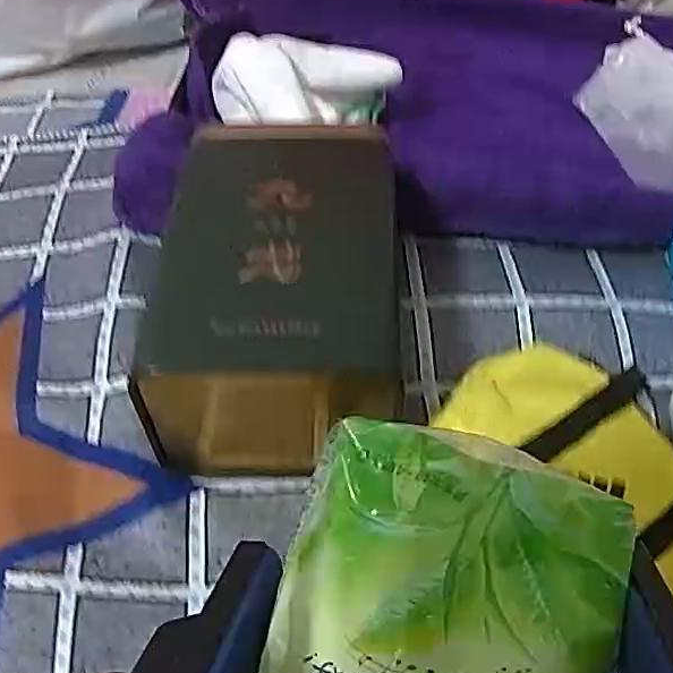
If you nudge a selection box from the green soft tissue pack at 439,659 to the yellow pouch at 597,453 on this image using arrow keys, do you press left or right?
a) right
b) left
Answer:
a
For someone facing the lens head-on, which arm, left or right, would have to reach across their body to touch the green soft tissue pack at 439,659?
a) left
b) right
Answer:
b
Which vertical line of a 3x3 composition grid lies farther from the purple towel at 509,125: left or right?
a) right
b) left
Answer:
b
Suppose the right side of the image were blacked out. Would the part of the purple towel at 509,125 be hidden?
a) no
b) yes
Answer:
b
